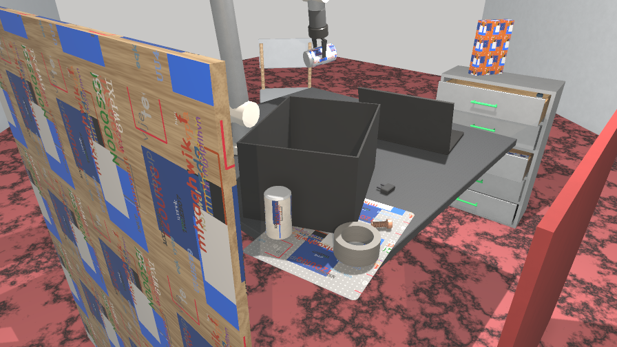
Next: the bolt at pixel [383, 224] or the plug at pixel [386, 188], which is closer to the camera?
the bolt
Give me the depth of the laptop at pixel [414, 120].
141cm
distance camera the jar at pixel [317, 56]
168cm
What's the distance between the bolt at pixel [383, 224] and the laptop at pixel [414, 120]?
53cm
